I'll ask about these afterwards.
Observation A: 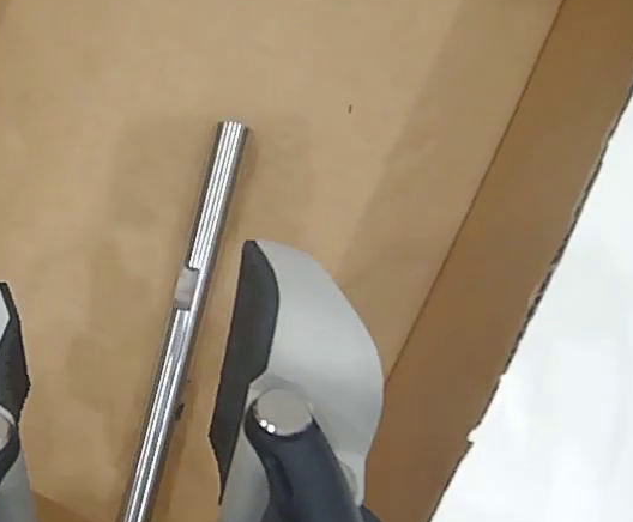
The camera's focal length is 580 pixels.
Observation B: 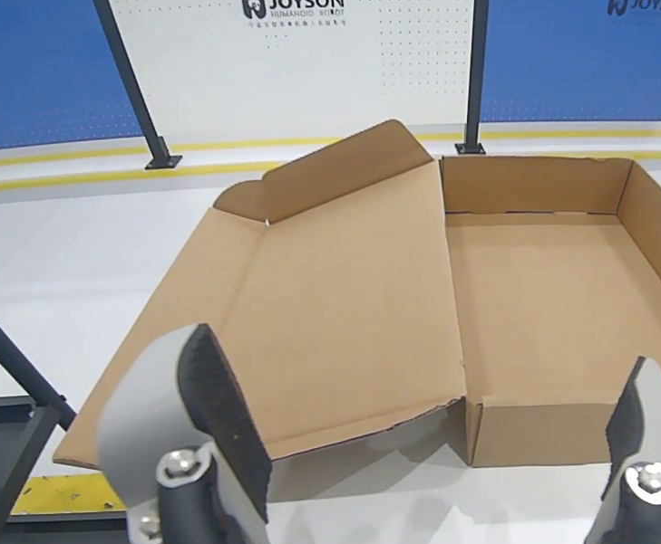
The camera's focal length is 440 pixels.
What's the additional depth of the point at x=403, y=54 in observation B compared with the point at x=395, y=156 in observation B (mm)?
1481 mm farther.
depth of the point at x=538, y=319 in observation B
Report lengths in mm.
Around 340 mm.
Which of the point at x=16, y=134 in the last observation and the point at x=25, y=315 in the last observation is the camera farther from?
The point at x=16, y=134 in the last observation is more distant.
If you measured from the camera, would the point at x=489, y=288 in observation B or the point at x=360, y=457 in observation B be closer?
The closer one is the point at x=360, y=457 in observation B.
